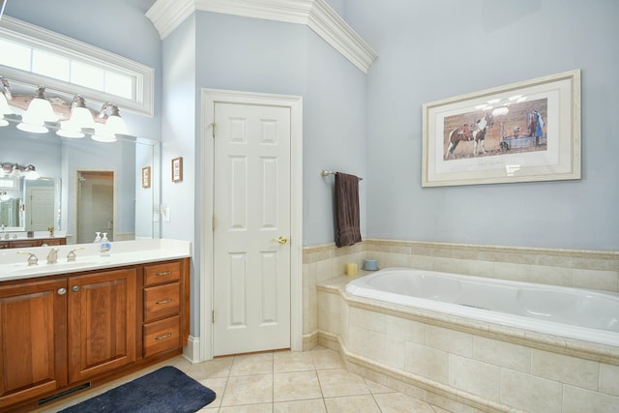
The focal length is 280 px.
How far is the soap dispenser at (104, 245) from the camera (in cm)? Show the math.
Edge pixels: (105, 232), (105, 256)
Real size ≈ 19.2 cm
Apparent size = 256 - 232 = 24 px
Depth = focal length * real size / apparent size = 280 * 19.2 / 24 = 224.0 cm
